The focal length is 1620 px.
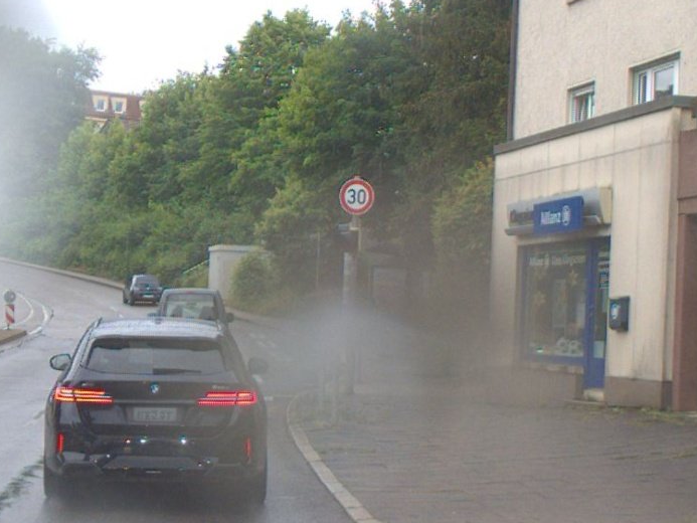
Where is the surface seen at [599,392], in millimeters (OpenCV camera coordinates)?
(3372, 1707, 22446)

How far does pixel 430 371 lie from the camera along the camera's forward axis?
113 feet

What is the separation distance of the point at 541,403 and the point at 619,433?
5.07 meters

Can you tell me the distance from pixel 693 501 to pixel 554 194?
1073cm

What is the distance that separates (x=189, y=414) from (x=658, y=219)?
992 centimetres

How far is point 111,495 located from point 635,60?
16.3m

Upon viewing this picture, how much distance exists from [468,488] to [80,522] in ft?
12.4

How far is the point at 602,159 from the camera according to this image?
22.6 meters

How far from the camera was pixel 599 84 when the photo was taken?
27.9 m

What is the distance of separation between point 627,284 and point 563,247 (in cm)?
443

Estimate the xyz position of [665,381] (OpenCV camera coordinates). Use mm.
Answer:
(3850, 1408, 20421)

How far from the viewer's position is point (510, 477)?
1508 cm

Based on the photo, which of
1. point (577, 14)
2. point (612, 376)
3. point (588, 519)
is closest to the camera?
point (588, 519)

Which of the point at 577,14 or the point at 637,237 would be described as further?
the point at 577,14

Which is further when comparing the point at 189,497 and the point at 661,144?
the point at 661,144

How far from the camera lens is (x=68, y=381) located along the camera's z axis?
40.5 ft

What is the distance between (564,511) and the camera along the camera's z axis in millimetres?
12474

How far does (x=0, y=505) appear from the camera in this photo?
12.3m

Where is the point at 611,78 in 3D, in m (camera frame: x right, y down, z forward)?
(4.27, -2.84, 27.42)

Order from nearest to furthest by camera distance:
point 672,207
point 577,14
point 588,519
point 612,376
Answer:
point 588,519, point 672,207, point 612,376, point 577,14

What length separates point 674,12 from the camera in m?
25.4

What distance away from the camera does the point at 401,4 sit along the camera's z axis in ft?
193

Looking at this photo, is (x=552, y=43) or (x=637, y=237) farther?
(x=552, y=43)
